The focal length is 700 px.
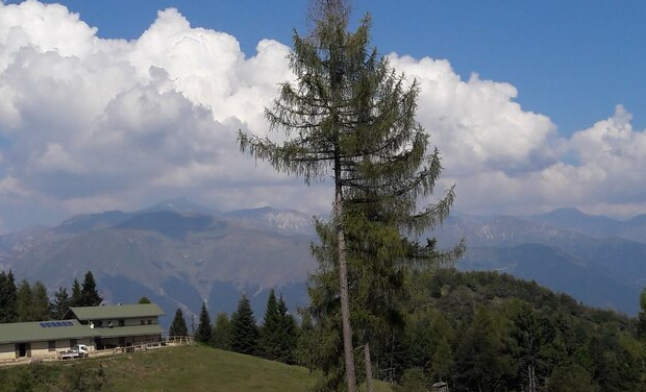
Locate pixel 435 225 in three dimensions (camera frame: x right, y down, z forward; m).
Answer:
(3.17, 0.87, 20.16)

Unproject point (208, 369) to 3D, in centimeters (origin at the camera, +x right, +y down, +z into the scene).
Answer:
(-1217, 1842, 7225)

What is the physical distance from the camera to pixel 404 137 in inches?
785

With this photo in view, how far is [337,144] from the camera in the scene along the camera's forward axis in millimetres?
19594

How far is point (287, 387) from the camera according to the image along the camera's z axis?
235ft

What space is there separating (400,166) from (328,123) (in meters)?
2.32

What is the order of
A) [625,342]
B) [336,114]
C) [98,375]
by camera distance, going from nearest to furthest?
1. [336,114]
2. [625,342]
3. [98,375]

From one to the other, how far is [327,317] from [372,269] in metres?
2.28

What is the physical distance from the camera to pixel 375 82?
785 inches

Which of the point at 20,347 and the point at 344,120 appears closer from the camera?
the point at 344,120

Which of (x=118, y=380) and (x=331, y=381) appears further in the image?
(x=118, y=380)

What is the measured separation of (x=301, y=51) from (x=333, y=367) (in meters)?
9.40

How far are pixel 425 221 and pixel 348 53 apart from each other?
17.0ft

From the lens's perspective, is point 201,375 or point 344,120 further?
point 201,375

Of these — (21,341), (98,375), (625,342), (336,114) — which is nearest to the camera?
(336,114)

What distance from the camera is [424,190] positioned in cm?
1979

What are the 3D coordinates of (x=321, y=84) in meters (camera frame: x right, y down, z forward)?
(-0.08, -3.06, 19.58)

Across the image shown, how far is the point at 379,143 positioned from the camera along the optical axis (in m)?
19.7

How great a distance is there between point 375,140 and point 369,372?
7036 millimetres

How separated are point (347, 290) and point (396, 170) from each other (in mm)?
3747

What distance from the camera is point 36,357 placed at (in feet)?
240

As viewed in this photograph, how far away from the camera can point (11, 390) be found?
41.0m

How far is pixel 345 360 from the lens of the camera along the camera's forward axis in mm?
20283
